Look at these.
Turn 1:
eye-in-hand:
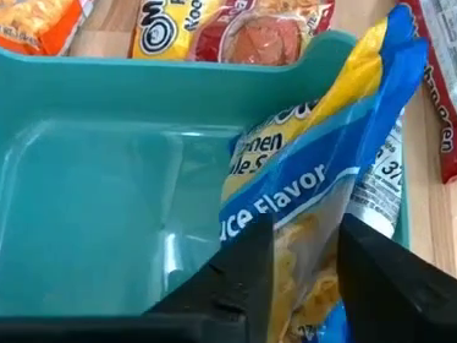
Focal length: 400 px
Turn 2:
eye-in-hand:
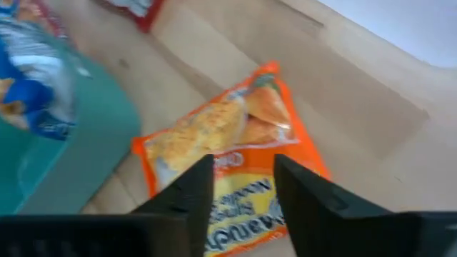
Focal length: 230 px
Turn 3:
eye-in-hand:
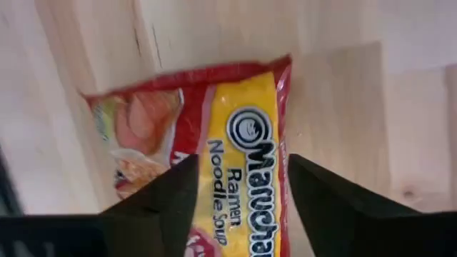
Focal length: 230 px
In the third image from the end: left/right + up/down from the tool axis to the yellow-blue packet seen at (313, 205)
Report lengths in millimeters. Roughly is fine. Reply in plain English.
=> For the TCP to aim directly at the yellow-blue packet seen at (313, 205), the required in-plane correction is 0 millimeters left and 8 millimeters up.
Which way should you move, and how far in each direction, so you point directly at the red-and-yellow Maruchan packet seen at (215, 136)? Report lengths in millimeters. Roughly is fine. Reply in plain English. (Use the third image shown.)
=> To aim the arm at the red-and-yellow Maruchan packet seen at (215, 136), jog it 17 millimeters left and 8 millimeters up.
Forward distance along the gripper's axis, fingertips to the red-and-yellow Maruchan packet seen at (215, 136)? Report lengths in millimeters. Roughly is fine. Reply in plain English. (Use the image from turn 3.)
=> For the fingertips to be even with the red-and-yellow Maruchan packet seen at (215, 136), the arm must advance 17 millimeters.
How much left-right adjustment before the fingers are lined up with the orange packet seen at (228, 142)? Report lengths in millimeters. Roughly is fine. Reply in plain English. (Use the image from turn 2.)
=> Compared with the fingertips, the orange packet seen at (228, 142) sits off to the side by 10 millimeters left.
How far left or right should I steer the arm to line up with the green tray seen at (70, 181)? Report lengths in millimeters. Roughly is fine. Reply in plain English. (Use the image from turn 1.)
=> Measured sideways from the fingers, the position of the green tray seen at (70, 181) is 119 millimeters left.
